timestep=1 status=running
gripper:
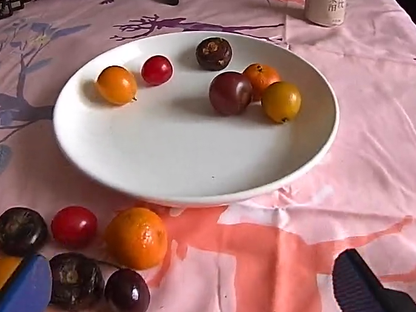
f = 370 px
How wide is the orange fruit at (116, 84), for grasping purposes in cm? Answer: Roughly 4.0 centimetres
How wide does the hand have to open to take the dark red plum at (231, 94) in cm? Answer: Roughly 4.0 centimetres
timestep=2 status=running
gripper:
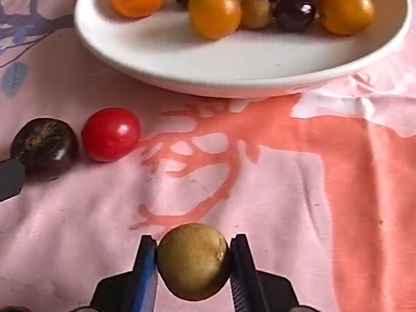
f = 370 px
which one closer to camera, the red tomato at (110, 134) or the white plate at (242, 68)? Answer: The red tomato
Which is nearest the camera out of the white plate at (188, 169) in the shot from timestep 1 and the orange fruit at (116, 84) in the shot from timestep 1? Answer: The white plate
